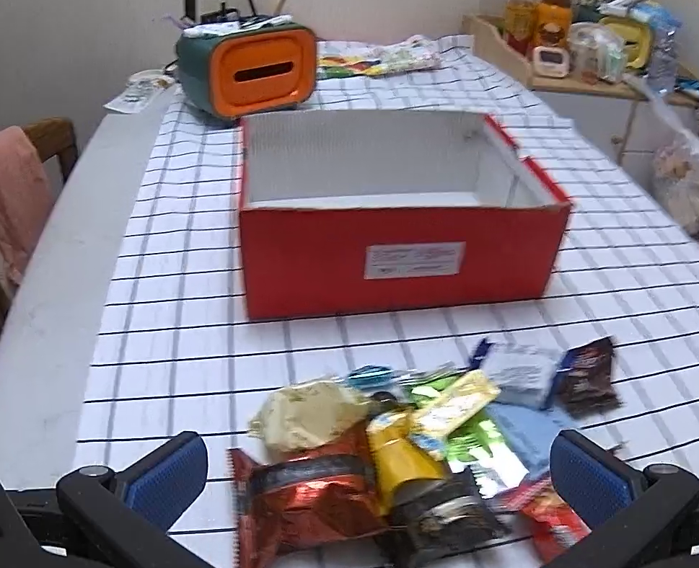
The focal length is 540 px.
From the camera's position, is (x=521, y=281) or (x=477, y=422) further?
(x=521, y=281)

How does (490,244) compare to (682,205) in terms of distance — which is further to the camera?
(682,205)

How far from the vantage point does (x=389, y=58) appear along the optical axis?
1.01m

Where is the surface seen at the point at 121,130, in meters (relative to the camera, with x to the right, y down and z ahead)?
(-0.363, -0.245, 0.782)

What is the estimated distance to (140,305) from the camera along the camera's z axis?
1.528 feet

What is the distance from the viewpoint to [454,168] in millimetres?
620

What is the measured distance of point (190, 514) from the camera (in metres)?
0.31

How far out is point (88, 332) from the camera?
1.431 feet

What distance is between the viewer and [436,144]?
598 millimetres

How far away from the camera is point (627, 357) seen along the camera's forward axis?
43.3cm

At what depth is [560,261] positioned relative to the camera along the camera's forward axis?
543mm

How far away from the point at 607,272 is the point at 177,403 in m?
0.44

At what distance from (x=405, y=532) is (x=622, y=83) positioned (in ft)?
3.73

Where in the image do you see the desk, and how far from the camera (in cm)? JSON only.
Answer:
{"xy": [168, 331], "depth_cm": 44.1}

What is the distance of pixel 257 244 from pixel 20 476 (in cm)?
25.2

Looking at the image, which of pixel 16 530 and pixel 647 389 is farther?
pixel 647 389

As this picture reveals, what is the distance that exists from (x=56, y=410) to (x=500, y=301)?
39.6cm

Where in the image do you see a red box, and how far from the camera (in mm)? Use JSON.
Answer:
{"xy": [402, 259], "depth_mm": 434}

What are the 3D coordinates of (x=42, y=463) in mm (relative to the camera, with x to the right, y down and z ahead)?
(-224, 126, 329)
